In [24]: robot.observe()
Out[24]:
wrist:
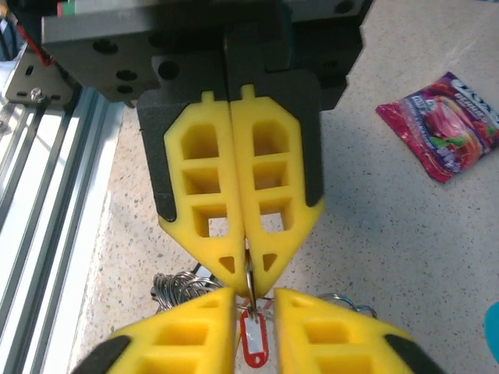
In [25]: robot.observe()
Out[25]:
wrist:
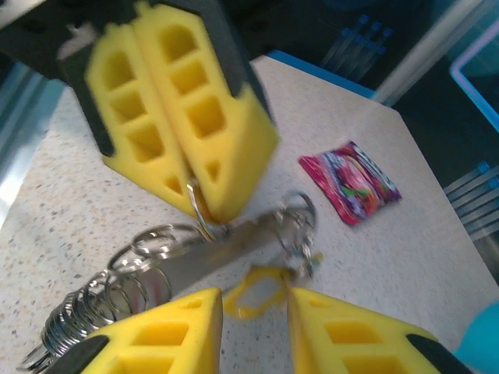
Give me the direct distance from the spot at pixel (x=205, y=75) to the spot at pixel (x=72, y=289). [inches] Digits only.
8.9
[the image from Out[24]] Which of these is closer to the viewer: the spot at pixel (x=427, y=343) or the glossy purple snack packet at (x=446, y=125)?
spot at pixel (x=427, y=343)
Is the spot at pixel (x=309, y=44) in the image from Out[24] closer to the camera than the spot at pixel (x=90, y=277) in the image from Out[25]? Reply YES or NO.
YES
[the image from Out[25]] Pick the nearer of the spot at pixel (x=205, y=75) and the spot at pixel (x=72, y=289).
spot at pixel (x=205, y=75)
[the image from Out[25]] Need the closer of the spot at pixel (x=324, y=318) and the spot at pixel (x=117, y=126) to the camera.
spot at pixel (x=324, y=318)
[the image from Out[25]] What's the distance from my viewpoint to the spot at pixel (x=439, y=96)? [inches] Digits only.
27.7
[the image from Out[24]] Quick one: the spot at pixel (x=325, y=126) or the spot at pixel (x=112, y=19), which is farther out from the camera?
spot at pixel (x=325, y=126)
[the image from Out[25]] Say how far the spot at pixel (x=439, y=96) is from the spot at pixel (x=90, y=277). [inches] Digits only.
30.9
